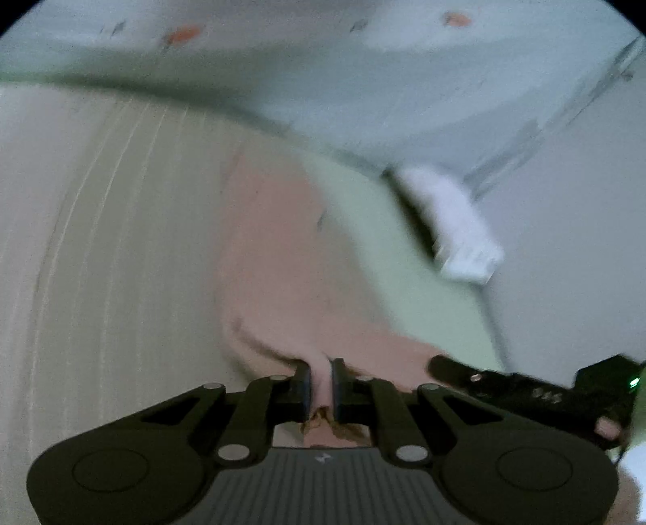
the light green cloth located at 363,226 z distance from camera (centimetres):
56.8
nearer to lens (the pink garment located at 279,259 / the pale ribbed sheet located at 105,242):
pale ribbed sheet
the spot at 539,144 distance from lens (centimetres):
63.7
larger camera distance the spot at 126,205 or the spot at 408,229:
spot at 408,229
estimated depth of the spot at 386,271 (centimetres):
54.1
the spot at 242,144 distance from lens (centimetres):
47.5
